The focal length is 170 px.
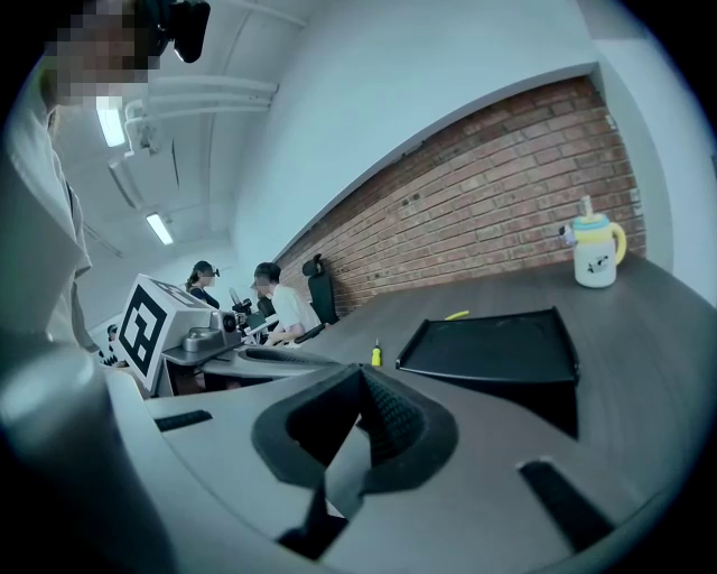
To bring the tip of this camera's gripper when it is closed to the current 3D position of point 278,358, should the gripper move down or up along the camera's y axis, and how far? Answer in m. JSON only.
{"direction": "down", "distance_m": 0.023}

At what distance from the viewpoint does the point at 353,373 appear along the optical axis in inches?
3.51

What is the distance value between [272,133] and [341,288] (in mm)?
1579

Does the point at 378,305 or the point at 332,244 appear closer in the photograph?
the point at 378,305

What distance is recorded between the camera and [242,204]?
2.19 m

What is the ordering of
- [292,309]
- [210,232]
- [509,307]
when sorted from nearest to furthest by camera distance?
1. [509,307]
2. [292,309]
3. [210,232]

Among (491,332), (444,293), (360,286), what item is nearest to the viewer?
(491,332)

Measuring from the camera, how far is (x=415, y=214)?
82.9 cm

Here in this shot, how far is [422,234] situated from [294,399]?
2.987ft

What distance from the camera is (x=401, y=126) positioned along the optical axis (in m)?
0.57

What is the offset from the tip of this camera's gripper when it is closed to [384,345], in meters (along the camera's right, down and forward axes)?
(0.074, 0.122, 0.338)

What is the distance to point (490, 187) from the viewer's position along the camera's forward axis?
55.6 centimetres

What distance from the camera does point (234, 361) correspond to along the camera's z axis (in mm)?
106

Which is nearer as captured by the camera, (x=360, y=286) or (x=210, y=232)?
(x=360, y=286)

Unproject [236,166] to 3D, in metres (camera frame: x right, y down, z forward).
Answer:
(-1.904, -1.787, 1.965)

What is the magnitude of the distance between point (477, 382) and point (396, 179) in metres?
0.94

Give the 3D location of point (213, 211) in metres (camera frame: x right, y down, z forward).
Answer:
(-3.016, -1.455, 2.680)

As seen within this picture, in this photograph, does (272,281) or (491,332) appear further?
(272,281)

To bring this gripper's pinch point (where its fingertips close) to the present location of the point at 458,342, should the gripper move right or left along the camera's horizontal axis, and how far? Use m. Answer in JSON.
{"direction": "right", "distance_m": 0.162}

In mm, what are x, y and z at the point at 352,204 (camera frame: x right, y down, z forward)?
(-53, -518, 1072)

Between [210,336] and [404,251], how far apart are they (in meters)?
0.95

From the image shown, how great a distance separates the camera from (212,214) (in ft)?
9.05

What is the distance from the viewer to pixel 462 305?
1.535 feet

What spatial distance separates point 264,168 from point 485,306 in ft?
6.80

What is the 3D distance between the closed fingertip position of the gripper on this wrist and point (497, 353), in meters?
0.20

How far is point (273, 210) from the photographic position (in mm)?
1557

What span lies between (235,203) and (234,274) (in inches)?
72.34
